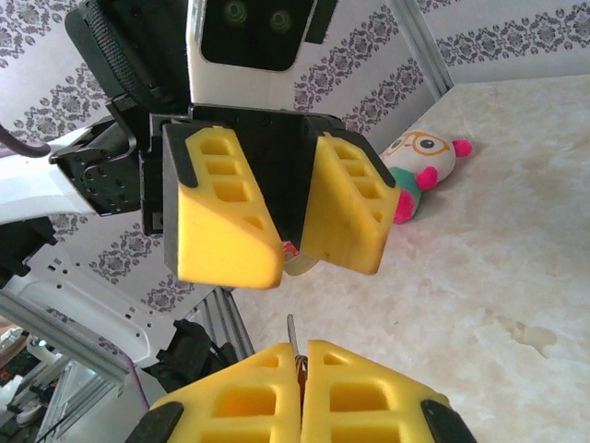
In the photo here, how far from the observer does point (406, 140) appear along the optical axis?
24.43 inches

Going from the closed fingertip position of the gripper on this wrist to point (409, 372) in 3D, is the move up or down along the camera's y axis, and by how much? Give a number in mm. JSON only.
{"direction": "down", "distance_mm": 131}

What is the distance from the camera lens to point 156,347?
466 millimetres

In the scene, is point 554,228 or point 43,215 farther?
point 554,228

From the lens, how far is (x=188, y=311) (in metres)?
0.850

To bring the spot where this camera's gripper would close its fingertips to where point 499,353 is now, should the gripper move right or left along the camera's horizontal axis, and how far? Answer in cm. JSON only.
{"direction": "right", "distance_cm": 20.7}

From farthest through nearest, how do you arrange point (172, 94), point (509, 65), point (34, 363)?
point (34, 363) > point (509, 65) > point (172, 94)

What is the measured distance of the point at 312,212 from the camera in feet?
0.541

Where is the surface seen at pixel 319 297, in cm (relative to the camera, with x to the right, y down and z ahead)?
(4.0, 11.9, 60.2)

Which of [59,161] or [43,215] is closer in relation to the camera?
[59,161]

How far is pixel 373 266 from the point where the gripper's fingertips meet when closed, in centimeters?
4.7

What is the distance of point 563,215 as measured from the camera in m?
0.428

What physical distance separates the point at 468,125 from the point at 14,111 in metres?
0.822

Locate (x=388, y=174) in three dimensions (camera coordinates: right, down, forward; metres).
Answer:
(0.039, -0.021, 0.151)

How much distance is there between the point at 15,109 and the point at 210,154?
69.3 centimetres

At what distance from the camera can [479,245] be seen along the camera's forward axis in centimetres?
47.3

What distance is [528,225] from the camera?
0.448m

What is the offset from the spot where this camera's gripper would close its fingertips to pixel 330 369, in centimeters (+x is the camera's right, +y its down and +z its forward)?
(0.7, -0.5, -1.8)

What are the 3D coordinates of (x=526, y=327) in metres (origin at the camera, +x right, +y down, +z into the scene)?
(0.236, 0.104, 0.366)

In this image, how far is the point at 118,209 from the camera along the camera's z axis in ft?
0.886

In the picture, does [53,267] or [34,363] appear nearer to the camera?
[53,267]

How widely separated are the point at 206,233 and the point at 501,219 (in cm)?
48.0

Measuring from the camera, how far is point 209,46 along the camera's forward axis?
147 mm

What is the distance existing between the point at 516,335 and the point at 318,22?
0.362 m

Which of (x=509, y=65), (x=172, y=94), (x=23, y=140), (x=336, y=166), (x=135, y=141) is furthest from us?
(x=509, y=65)

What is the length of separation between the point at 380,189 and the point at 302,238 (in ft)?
0.162

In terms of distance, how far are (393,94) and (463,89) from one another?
0.507 feet
